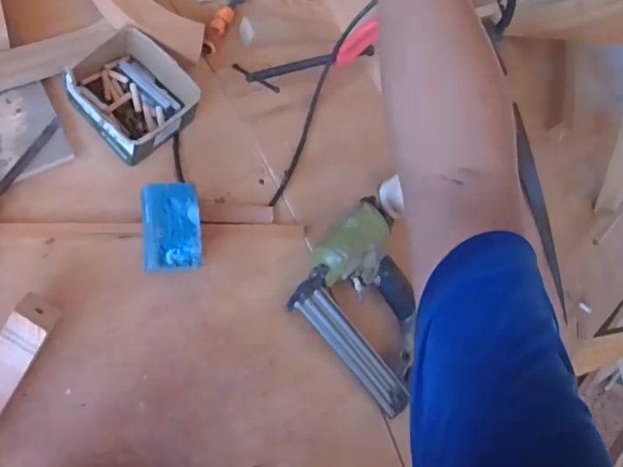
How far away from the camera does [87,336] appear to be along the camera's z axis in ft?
1.783

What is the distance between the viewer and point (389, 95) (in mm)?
398

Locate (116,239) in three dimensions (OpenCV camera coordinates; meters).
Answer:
(-0.216, 0.006, 0.583)

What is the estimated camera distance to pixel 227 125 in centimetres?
68.4

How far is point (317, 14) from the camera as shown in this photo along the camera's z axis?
0.794m

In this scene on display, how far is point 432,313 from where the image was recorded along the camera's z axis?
315 millimetres

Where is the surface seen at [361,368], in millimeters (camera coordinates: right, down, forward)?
(64, 154, 635)

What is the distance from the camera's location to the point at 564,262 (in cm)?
87.9

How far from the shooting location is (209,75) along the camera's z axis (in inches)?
27.33

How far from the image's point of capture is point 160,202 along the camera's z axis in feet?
1.833

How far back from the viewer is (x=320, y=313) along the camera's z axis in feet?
2.070
